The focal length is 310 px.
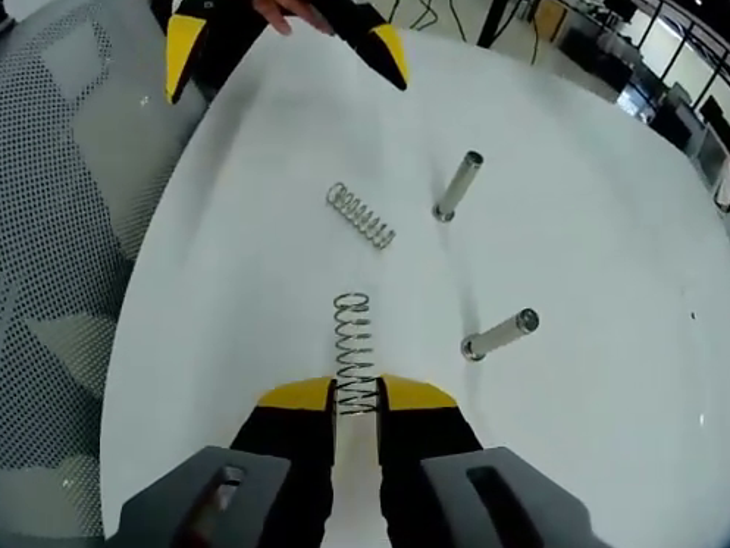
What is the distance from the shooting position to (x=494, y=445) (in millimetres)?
154

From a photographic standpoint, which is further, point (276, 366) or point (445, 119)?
point (445, 119)

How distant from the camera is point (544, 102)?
0.36m

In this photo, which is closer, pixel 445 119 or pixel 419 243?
pixel 419 243

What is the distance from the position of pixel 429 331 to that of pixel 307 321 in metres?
0.07

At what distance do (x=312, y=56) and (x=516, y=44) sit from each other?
3710 mm

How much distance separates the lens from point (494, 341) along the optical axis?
150 mm

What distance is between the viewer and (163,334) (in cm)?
15.0

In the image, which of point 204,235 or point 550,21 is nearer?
point 204,235

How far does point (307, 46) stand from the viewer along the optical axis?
314 mm

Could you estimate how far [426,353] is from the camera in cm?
17.4

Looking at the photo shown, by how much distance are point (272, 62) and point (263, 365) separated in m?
0.32

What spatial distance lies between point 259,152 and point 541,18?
5.26 metres

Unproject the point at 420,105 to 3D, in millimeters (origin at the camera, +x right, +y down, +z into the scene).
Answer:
(60, -172, 282)

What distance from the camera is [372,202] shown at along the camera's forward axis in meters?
0.21

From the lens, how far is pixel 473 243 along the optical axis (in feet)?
0.70

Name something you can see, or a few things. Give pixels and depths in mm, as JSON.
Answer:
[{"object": "spring", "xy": [354, 338], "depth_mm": 171}]

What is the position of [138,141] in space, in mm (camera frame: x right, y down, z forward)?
(-174, -98, 177)
